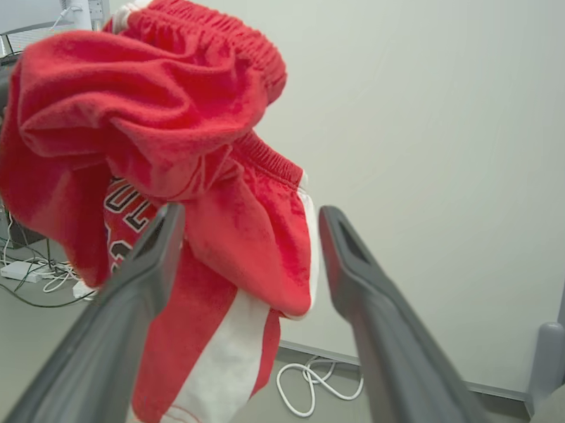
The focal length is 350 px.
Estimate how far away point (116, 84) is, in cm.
10.3
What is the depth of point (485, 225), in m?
0.607
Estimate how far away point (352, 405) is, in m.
0.744
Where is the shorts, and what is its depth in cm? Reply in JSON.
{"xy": [159, 157], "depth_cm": 9.8}
